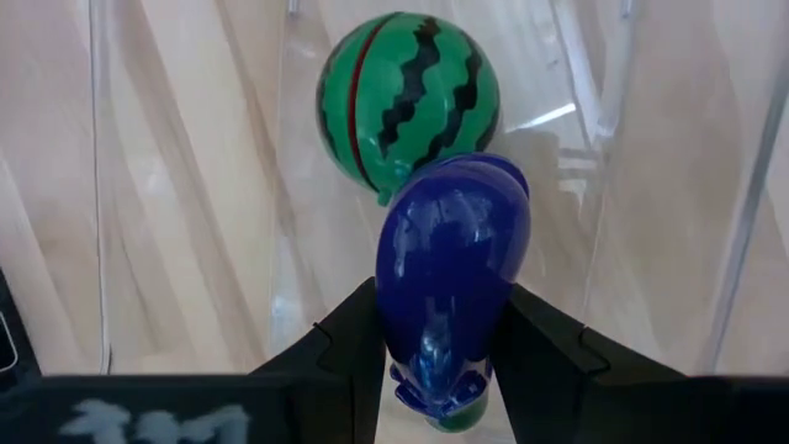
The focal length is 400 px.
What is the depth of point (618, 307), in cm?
16.3
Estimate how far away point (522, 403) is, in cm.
7.9
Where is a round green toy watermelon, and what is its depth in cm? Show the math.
Position in the image: (407, 100)
Edges: (324, 141), (482, 53)
Span in the image = √((482 − 324)² + (141 − 53)²) = 181 px
True span ≈ 5.7 cm
Distance from the camera = focal length × true span / span in the image = 400 × 5.7 / 181 = 12.6 cm
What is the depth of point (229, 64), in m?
0.195
